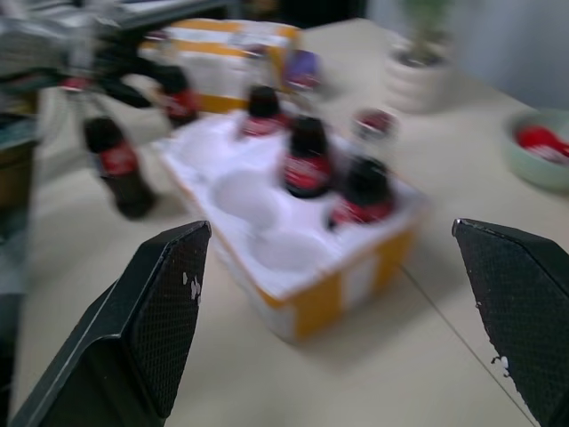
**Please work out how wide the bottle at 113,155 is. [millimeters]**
45 millimetres

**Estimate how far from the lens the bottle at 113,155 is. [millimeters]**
390 millimetres

